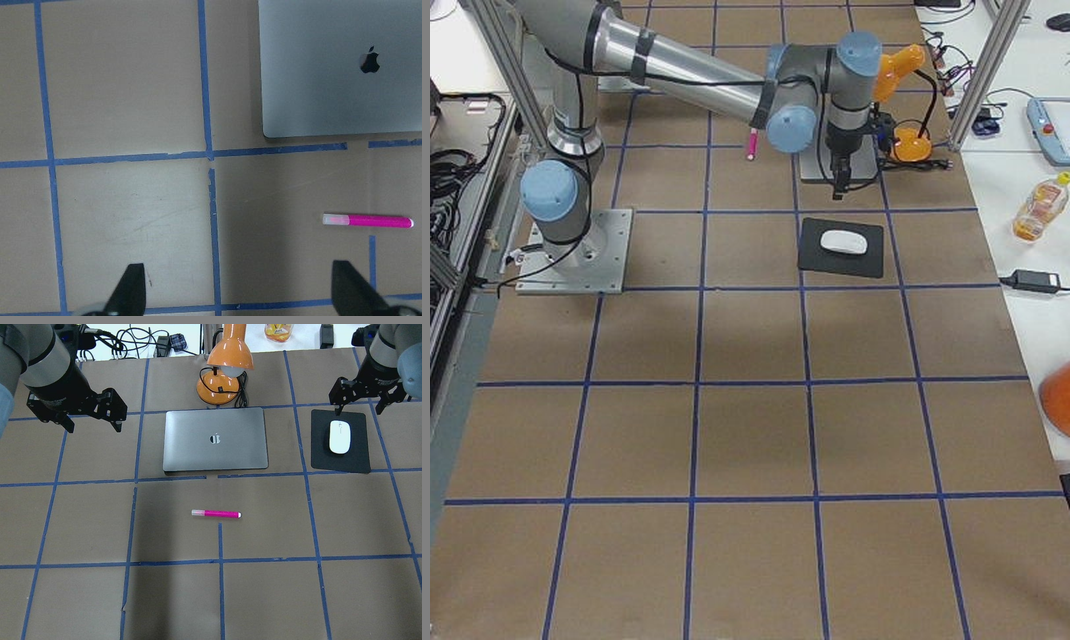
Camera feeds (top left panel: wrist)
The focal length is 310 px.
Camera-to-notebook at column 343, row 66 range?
Roughly 444 mm
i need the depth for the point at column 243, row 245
Roughly 472 mm
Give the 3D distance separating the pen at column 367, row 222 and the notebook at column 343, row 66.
Roughly 235 mm
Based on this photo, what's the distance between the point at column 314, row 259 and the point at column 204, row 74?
Roughly 328 mm
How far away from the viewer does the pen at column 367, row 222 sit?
Roughly 459 mm
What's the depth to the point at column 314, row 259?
Roughly 472 mm
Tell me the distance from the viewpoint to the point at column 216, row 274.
Roughly 475 mm
